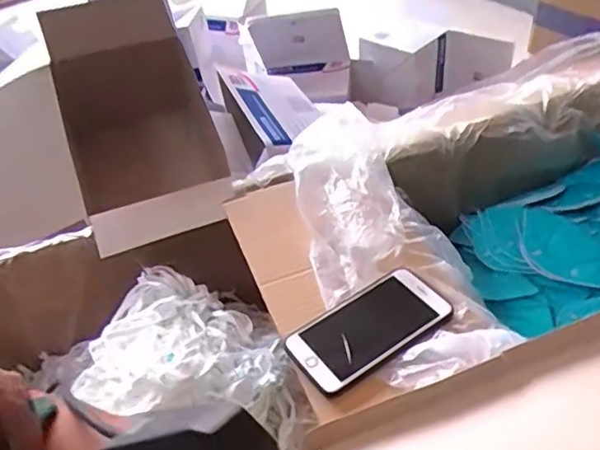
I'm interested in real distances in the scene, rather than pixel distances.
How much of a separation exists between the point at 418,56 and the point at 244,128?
2.503 ft

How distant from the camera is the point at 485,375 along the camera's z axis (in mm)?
411

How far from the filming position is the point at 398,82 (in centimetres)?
179.0

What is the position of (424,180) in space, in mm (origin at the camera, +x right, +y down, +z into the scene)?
(176, -64, 854)

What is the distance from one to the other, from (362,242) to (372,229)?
25 mm

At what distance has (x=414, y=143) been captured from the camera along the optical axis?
32.65 inches

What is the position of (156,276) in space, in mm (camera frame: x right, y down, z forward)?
(-177, 63, 741)

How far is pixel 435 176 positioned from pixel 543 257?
0.18 metres

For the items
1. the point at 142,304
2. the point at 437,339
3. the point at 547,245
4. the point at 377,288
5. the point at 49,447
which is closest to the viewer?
the point at 49,447

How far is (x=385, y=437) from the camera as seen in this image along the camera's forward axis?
0.42 metres

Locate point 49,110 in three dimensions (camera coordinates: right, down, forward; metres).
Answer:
(-0.428, -0.195, 1.025)

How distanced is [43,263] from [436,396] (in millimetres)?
542

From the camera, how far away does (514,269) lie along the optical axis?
816 mm

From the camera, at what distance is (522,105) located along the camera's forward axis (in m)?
0.86

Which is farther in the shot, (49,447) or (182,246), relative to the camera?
(182,246)

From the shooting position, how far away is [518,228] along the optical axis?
0.84m

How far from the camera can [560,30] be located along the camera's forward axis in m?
1.47

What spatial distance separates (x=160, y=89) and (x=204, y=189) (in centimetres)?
14.9

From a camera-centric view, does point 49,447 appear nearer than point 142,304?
Yes

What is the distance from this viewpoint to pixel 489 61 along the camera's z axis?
5.728ft

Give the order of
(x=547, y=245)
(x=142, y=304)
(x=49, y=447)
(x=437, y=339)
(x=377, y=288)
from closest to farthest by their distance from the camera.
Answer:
(x=49, y=447) → (x=437, y=339) → (x=377, y=288) → (x=142, y=304) → (x=547, y=245)

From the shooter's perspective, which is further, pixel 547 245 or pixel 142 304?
pixel 547 245

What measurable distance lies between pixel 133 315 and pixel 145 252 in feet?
0.33
